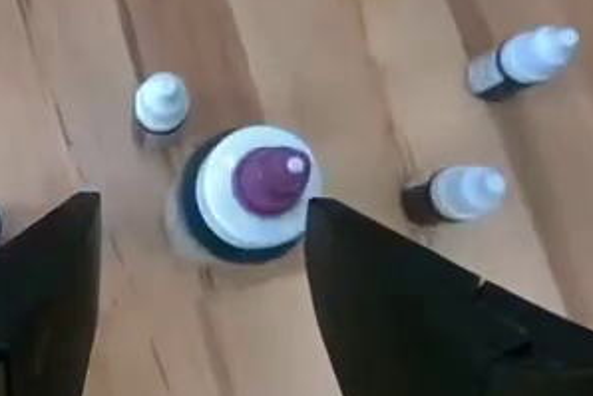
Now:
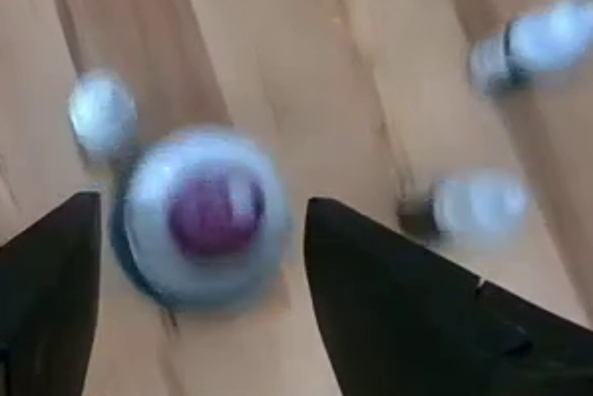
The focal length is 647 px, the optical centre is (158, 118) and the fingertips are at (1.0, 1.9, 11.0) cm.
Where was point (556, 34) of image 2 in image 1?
[539, 55]
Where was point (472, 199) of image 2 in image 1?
[465, 188]
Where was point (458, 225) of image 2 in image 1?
[453, 210]
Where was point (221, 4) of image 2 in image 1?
[259, 19]
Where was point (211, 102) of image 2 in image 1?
[248, 101]
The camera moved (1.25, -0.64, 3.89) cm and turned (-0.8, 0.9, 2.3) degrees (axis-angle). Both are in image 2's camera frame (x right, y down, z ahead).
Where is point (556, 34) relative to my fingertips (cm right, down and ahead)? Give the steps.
In image 1: (539, 55)
Lens distortion: small
Without the rotation = (539, 55) rotated by (0.8, -0.9, -2.3) degrees = (523, 32)
Shift in x = 523 − 556 = -33 px
Pixels from centre = 523 − 158 = 365 px
Depth = (focal length × move right − pixels from centre × move ahead) / shift = (647 × 1.25 − 365 × 3.89) / (-33) = (808.75 − 1419.85) / (-33) = -611.1 / (-33) = 18.5 cm
Right of the camera = (x − centre x) × depth / focal length = (556 − 158) × 18.5 / 647 = 11.4 cm
Down from the camera = (y − centre y) × depth / focal length = (34 − 118) × 18.5 / 647 = -2.4 cm
Offset = (right, down, depth) − fingertips = (11.4, -2.4, 18.5) − (1.0, 1.9, 11.0) = (10.4, -4.3, 7.5) cm
Between the fingers? no
